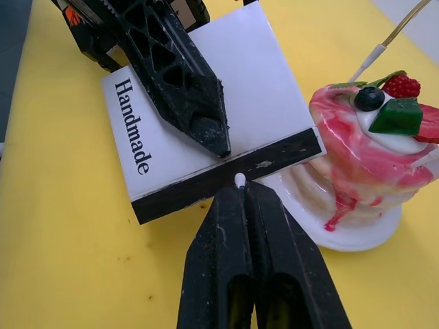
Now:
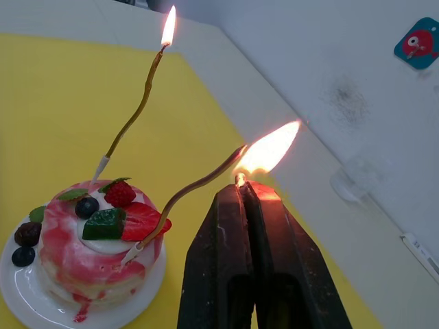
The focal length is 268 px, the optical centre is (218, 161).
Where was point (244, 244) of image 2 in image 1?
on the gripper
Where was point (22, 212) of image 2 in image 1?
hidden
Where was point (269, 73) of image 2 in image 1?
out of view
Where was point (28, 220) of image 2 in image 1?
hidden
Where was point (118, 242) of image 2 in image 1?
[410, 141]
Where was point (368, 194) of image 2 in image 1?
out of view
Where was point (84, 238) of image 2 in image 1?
[371, 130]
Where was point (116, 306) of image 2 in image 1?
[366, 224]
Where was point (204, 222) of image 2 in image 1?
on the gripper
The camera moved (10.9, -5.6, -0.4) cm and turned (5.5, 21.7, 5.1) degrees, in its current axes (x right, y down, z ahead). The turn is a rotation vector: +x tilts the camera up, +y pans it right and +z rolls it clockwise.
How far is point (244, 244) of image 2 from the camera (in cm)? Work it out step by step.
In image 1: it moves with the camera, so can't triangulate
Depth by eye ≈ 6.4 cm
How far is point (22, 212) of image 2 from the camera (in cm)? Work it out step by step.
In image 1: hidden, so can't triangulate
Depth by eye ≈ 23.0 cm
